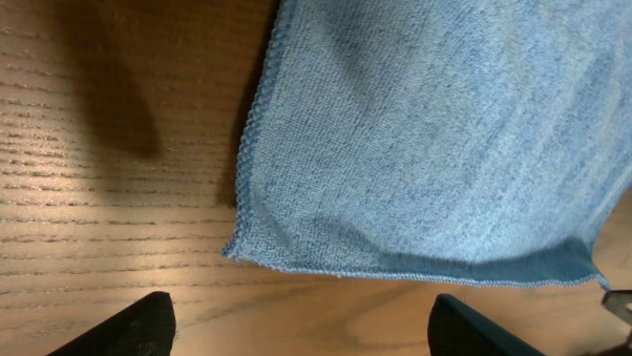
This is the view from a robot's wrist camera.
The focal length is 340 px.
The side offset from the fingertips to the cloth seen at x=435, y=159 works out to 6.8 cm right.
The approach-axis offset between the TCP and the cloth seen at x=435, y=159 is 8.7 cm.
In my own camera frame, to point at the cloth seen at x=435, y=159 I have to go up.
